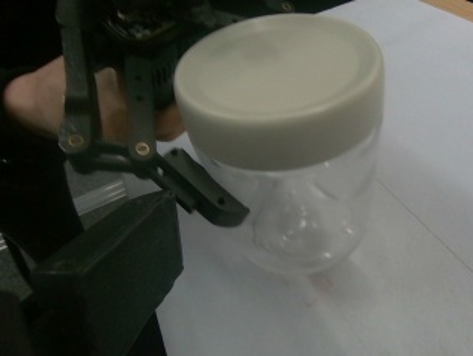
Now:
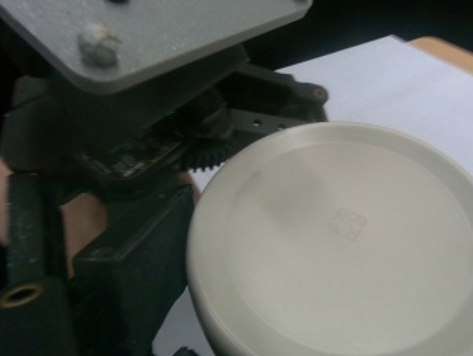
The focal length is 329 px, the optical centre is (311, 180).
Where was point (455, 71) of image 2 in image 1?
[452, 17]
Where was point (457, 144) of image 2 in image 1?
[446, 82]
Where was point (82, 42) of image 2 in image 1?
out of view
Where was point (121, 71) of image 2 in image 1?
out of view
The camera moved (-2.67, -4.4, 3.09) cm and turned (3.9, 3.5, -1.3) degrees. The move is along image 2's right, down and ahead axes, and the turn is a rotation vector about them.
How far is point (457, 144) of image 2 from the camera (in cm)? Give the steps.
Same point in image 1: (446, 82)
Lens distortion: small
Corrected for the turn = (446, 82) rotated by (-3.9, -3.5, 1.3) degrees = (423, 111)
Disparity in x = 423 - 457 = -34 px
Pixels from centre = 423 - 311 = 112 px
Depth = (focal length * move right - pixels from centre * move ahead) / disparity = (329 * (-2.67) - 112 * 3.09) / (-34) = (-878.43 - 346.08) / (-34) = -1224.51 / (-34) = 36.0 cm
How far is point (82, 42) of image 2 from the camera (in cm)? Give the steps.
Same point in image 1: out of view, so can't triangulate
Depth ~ 5.5 cm
